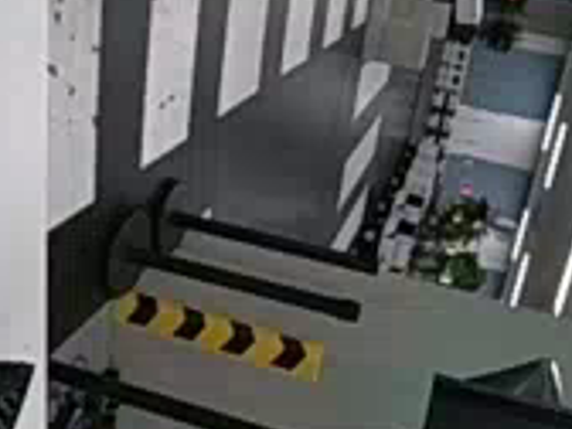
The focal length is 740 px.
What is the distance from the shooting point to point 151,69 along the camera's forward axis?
2586 millimetres

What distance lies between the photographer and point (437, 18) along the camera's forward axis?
316.79 inches

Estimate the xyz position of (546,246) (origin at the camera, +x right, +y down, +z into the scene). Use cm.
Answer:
(375.2, 45.7, 1060.1)

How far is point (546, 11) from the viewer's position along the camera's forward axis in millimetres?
13420

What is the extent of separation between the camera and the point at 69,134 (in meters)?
2.170

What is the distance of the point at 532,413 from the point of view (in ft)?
5.683

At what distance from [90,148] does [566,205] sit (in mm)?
8720

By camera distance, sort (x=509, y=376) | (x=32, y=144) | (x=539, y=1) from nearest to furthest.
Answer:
(x=32, y=144), (x=509, y=376), (x=539, y=1)

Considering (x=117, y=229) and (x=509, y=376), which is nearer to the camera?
(x=509, y=376)

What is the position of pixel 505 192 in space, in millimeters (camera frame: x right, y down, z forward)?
(4335, -449, 14494)

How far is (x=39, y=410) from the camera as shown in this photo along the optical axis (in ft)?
2.615

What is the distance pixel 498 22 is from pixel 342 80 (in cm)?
891.5

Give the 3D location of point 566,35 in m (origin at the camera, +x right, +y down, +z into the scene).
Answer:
(5.229, -3.335, 13.461)

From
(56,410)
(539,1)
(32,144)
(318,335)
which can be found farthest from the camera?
(539,1)

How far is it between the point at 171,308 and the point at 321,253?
0.619 m

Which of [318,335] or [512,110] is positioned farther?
[512,110]

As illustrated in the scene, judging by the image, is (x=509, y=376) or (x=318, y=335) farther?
(x=318, y=335)

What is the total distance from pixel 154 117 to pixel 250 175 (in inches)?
56.98

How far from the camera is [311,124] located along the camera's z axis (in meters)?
5.275

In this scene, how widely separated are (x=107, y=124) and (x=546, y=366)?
1502mm

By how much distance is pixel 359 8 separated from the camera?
595.6cm

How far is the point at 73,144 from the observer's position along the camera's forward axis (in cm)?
220.0

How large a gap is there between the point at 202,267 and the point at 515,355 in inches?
48.17
